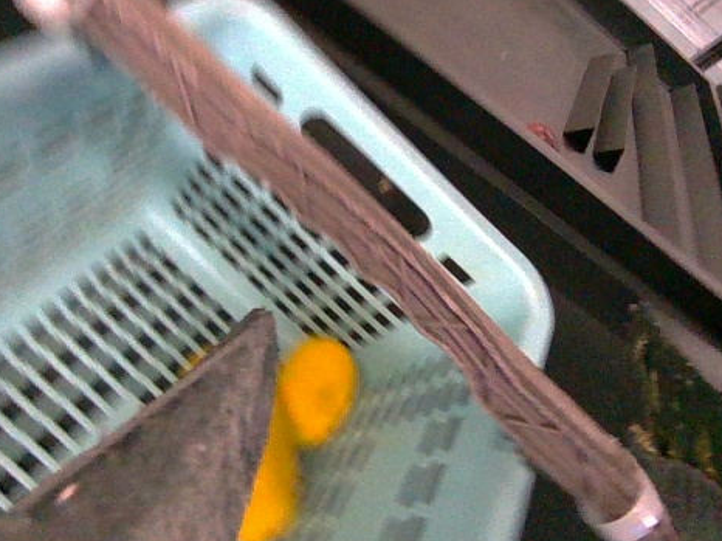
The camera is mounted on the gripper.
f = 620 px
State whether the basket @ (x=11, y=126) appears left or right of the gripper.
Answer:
left
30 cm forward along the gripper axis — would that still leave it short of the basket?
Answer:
no
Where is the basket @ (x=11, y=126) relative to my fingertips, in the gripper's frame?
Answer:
15.2 cm to the left, 2.6 cm down, 13.7 cm forward
